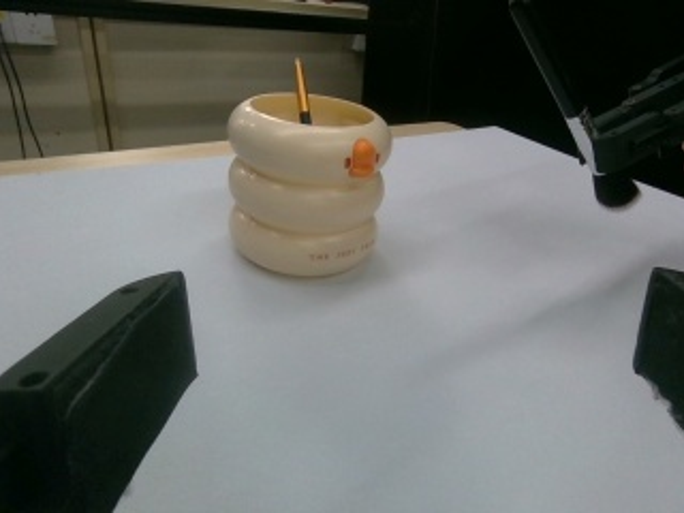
(1) What depth does the camera see the holder at? Answer in inches.
Solution: 10.6 inches
(2) The holder width? Answer in inches.
Solution: 3.8 inches
